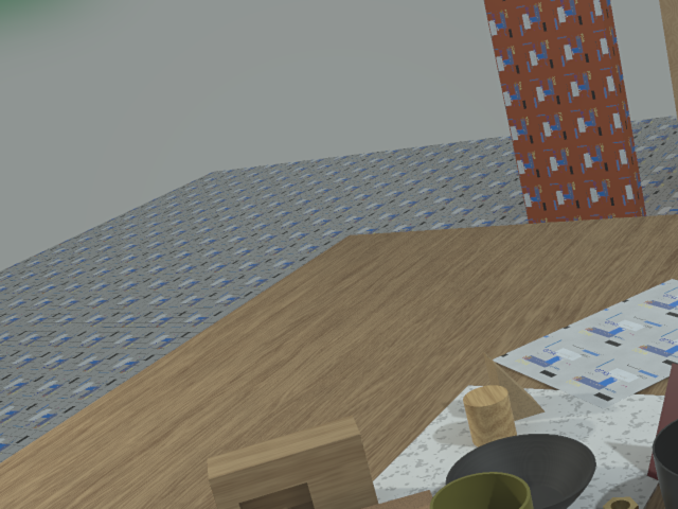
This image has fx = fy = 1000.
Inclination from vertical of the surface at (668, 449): 2°
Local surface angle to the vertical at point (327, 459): 0°
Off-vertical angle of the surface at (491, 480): 1°
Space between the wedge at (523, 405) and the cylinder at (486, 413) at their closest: 0.007 metres
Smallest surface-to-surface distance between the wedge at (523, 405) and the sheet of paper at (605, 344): 0.029 metres
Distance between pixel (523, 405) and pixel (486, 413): 0.071 metres
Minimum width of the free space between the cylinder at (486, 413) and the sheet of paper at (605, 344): 0.086 metres
